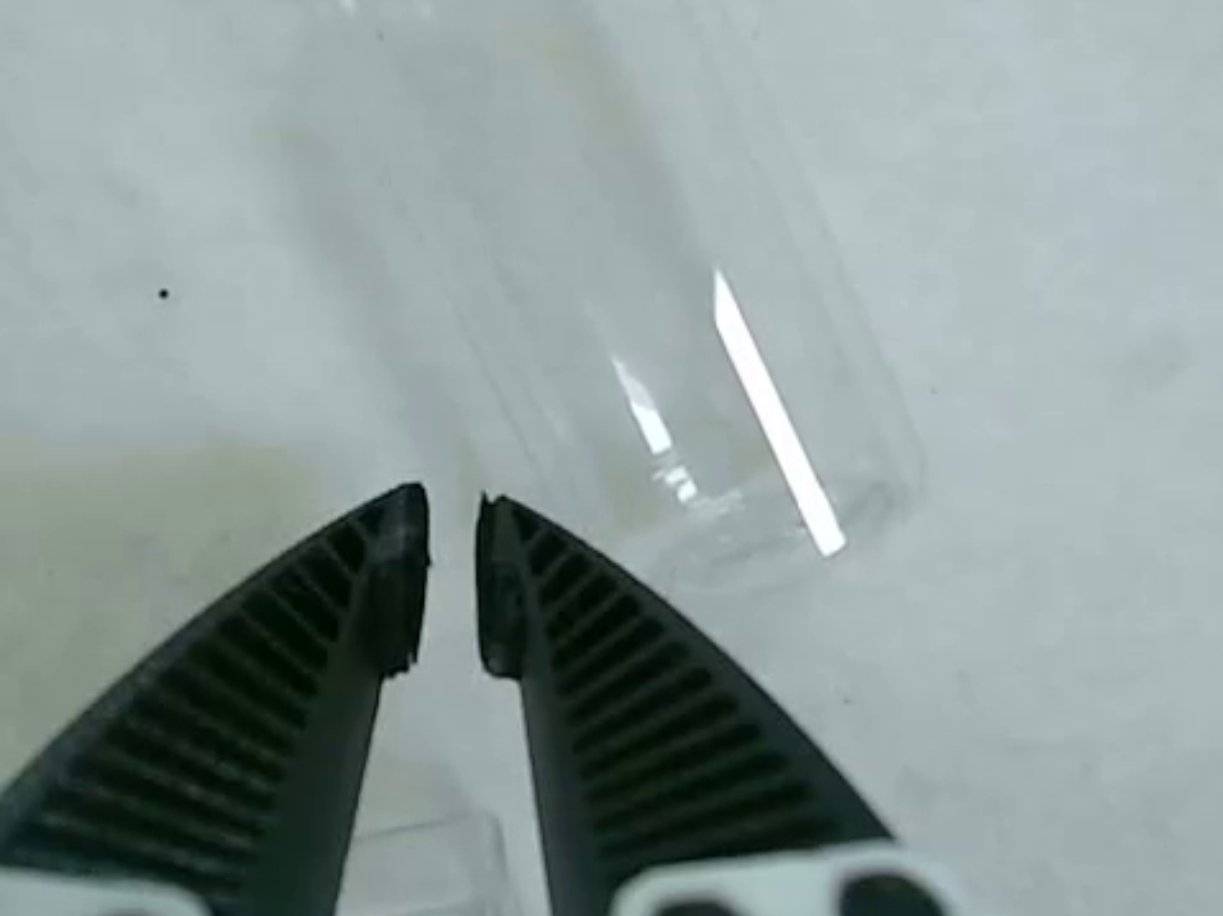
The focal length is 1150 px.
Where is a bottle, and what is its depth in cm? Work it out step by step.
Pixel: (681, 369)
Edge pixels: (422, 258), (734, 105)
Span in pixels = √((734 − 422)² + (258 − 105)²) = 347 px
Physical span ≈ 4.7 cm
Depth = focal length × physical span / span in pixels = 1150 × 4.7 / 347 = 15.6 cm
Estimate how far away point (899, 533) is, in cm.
16.0
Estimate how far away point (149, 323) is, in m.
0.152
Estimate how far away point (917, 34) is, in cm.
15.7
